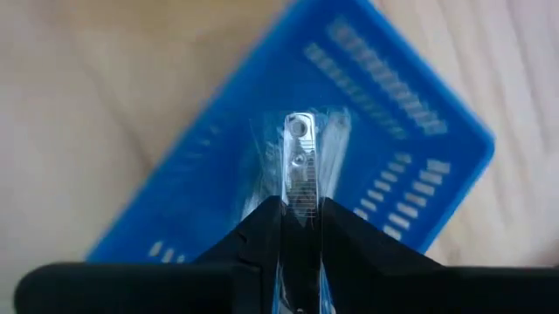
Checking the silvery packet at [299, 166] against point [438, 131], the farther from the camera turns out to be point [438, 131].
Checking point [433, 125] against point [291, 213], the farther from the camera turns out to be point [433, 125].
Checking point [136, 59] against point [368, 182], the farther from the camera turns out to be point [368, 182].
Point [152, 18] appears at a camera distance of 14.8 centimeters.
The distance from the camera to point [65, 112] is 14.3 centimeters.
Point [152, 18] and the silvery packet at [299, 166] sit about 11.7 centimeters from each other.
